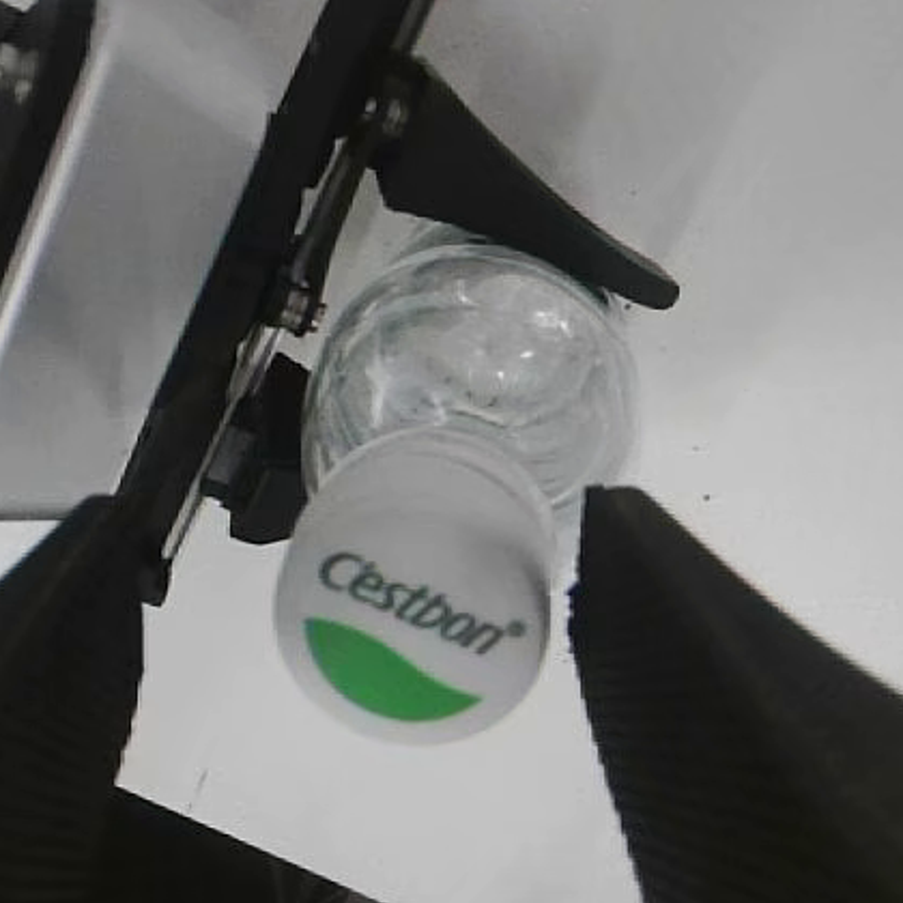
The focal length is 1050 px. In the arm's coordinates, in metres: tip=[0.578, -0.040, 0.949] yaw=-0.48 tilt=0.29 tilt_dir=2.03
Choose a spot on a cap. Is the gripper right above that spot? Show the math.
Cap: at (413, 615)
Going straight down, the gripper lands at: (360, 570)
Gap right in the image ≈ 0.006 m
Gap up in the image ≈ -0.003 m
Image right, in the arm's axes = (cos(yaw), sin(yaw)) = (cos(-0.48), sin(-0.48)) = (0.887, -0.462)
Image up, in the arm's axes = (-sin(yaw), cos(yaw)) = (0.462, 0.887)
Move = gap right × image right + gap up × image up = 0.006 × (0.887, -0.462) + (-0.003) × (0.462, 0.887) = (0.004, -0.005) m
New position = tip + move = (0.578, -0.040) + (0.004, -0.005) = (0.582, -0.045) m
Distance to move = √(0.004² + (-0.005)²) = 0.006 m
Lined up (within 0.02 m)? 0.006 < 0.02, so yes
